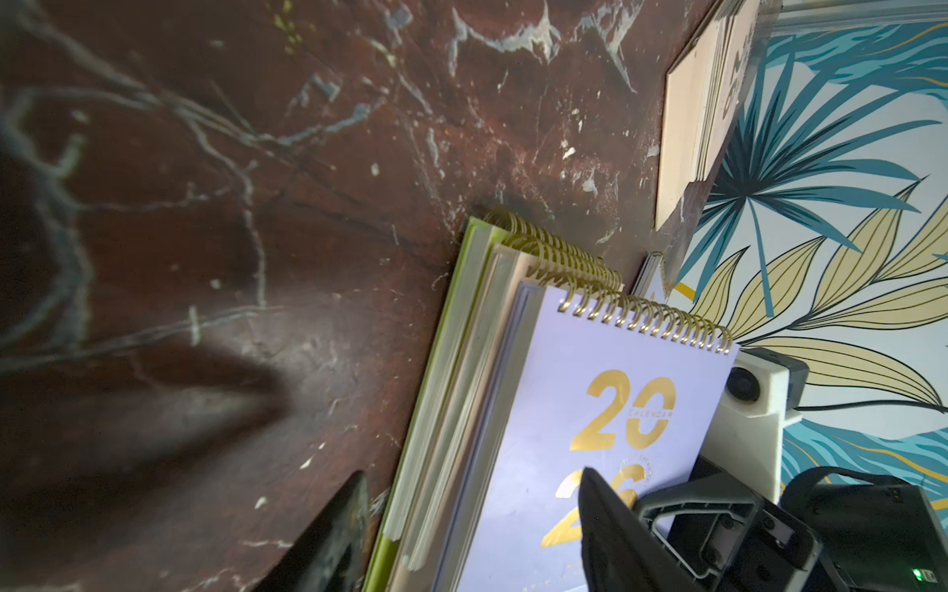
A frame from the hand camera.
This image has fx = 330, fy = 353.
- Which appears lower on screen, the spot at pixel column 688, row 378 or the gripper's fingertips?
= the gripper's fingertips
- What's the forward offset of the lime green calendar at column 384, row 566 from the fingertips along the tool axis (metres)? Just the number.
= 0.023
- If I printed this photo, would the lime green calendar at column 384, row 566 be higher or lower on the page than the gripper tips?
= lower
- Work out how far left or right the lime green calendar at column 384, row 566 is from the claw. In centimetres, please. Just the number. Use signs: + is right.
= -4.2
